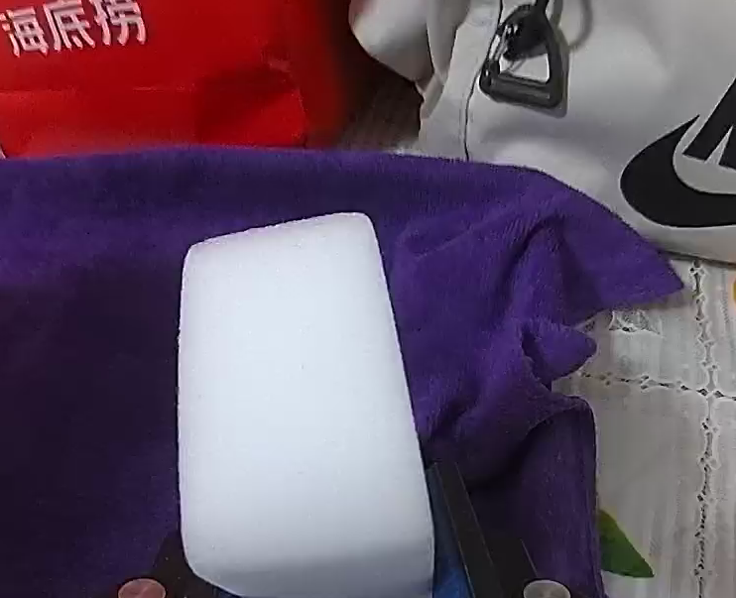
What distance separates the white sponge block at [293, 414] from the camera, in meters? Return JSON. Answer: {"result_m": 0.078}
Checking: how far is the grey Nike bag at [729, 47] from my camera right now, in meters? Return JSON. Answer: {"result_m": 0.171}
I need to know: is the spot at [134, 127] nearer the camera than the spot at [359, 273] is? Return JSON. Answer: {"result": false}
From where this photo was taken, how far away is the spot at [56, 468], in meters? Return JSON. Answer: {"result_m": 0.193}
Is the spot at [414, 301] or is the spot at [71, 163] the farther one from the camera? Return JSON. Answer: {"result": "spot at [71, 163]"}
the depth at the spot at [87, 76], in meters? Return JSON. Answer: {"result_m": 0.268}
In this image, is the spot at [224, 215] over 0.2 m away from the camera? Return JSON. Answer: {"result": true}
